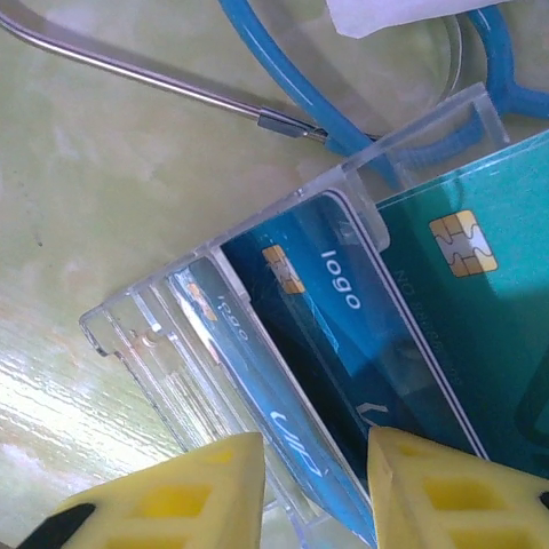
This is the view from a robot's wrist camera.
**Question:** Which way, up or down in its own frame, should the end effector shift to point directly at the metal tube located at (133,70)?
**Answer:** Move the gripper up.

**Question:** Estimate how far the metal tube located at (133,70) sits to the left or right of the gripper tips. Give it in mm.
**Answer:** I'd say 60 mm left.

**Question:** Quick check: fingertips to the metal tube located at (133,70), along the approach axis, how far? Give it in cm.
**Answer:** 9.2 cm along the approach axis.

